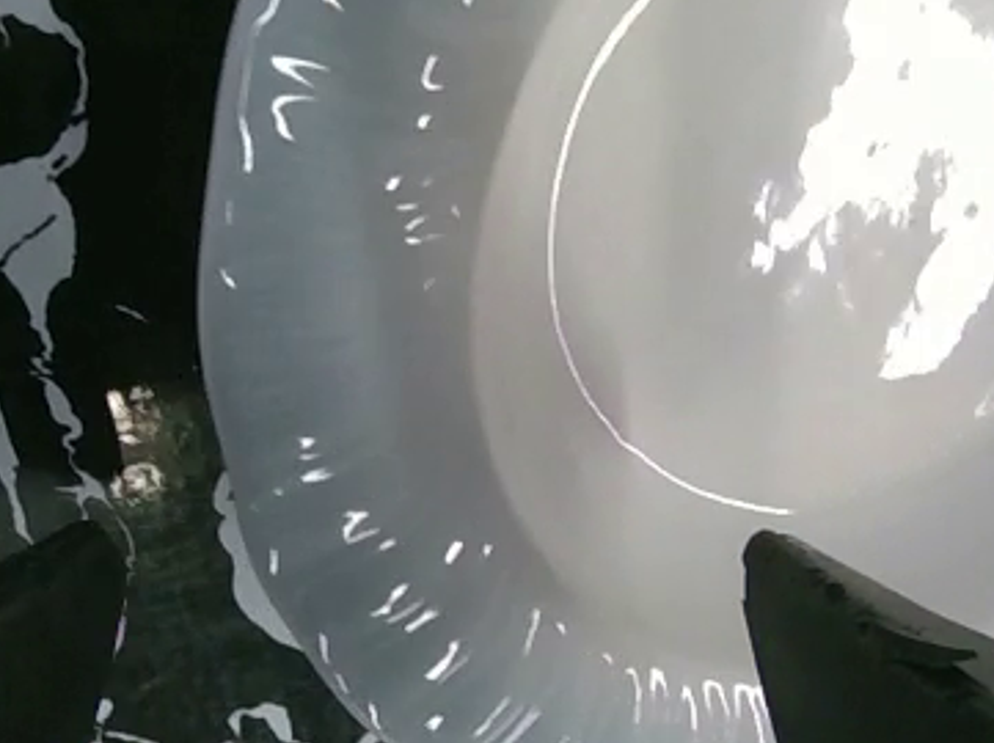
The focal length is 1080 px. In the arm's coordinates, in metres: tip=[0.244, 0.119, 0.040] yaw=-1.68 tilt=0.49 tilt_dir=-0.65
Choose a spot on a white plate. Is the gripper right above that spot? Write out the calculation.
White plate: at (810, 147)
Going straight down, the gripper lands at: (393, 466)
Offset right in the picture: about 0.064 m
Offset up in the picture: about 0.049 m
Picture right, in the arm's axes = (cos(yaw), sin(yaw)) = (cos(-1.68), sin(-1.68)) = (-0.109, -0.994)
Picture up, in the arm's axes = (-sin(yaw), cos(yaw)) = (0.994, -0.109)
Move = offset right * picture right + offset up * picture up = 0.064 * (-0.109, -0.994) + 0.049 * (0.994, -0.109) = (0.042, -0.069) m
Goal = tip + move = (0.244, 0.119) + (0.042, -0.069) = (0.286, 0.050) m
Length of the move = sqrt(0.042^2 + (-0.069)^2) = 0.081 m
Lined up (within 0.02 m)? 0.081 >= 0.02, so no
